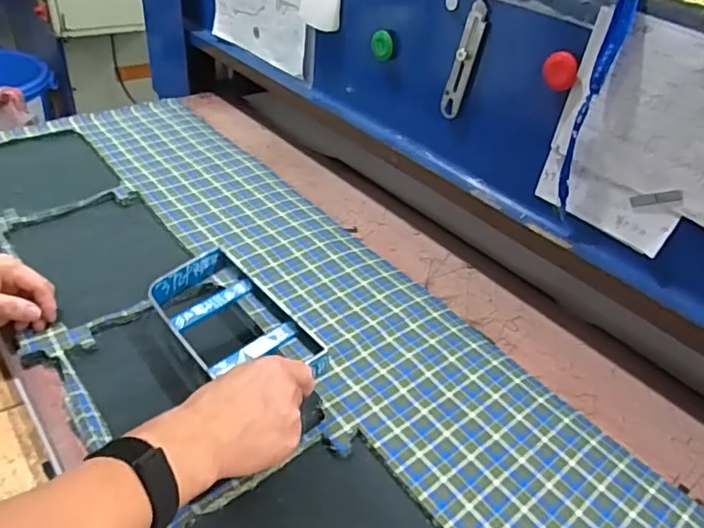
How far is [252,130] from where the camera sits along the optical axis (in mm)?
1064

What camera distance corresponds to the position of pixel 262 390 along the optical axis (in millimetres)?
445

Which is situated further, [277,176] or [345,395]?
[277,176]

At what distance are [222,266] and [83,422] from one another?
0.758 feet

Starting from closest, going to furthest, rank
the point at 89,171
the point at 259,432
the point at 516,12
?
the point at 259,432
the point at 516,12
the point at 89,171

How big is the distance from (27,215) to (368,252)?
0.492 metres

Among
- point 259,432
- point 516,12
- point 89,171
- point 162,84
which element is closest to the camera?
point 259,432

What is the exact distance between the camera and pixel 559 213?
639mm

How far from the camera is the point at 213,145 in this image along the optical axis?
98.8cm

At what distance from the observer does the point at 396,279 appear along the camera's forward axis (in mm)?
729

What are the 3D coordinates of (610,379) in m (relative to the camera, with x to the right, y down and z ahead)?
(0.303, 0.136, 0.636)

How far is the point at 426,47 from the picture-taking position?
724 mm

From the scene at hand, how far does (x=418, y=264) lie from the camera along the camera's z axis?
78.2cm

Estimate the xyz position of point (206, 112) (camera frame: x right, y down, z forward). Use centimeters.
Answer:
(-29.8, -31.0, 110.8)

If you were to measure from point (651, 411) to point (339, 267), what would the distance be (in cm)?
40.9

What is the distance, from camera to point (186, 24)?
1135mm

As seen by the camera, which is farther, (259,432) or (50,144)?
(50,144)

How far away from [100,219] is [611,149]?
0.680 meters

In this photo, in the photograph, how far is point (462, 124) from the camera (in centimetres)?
71.6

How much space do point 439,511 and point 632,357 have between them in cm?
38.3

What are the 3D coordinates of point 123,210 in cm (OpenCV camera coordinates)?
(-34.3, -8.0, 81.0)

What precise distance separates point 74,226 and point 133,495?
0.550 metres

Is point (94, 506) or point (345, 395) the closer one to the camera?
point (94, 506)
